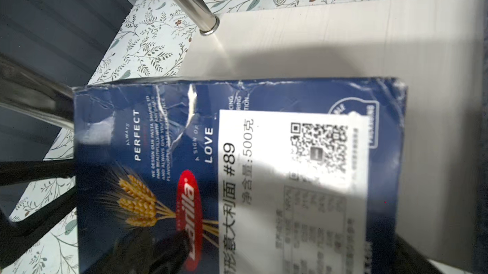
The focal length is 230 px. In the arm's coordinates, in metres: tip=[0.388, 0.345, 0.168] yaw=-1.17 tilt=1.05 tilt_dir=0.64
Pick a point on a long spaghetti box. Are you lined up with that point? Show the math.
Long spaghetti box: at (262, 165)
Spot straight below the gripper: (260, 240)
Offset right in the image ≈ 0.006 m
Offset up in the image ≈ 0.026 m
Image right, in the arm's axes = (cos(yaw), sin(yaw)) = (cos(-1.17), sin(-1.17)) = (0.390, -0.921)
Image up, in the arm's axes = (-sin(yaw), cos(yaw)) = (0.921, 0.390)
Move = offset right × image right + offset up × image up = 0.006 × (0.390, -0.921) + 0.026 × (0.921, 0.390) = (0.026, 0.005) m
Goal = tip + move = (0.388, 0.345) + (0.026, 0.005) = (0.414, 0.350) m
Length of the move = √(0.026² + 0.005²) = 0.026 m
Lined up (within 0.02 m)? 0.026 ≥ 0.02, so no
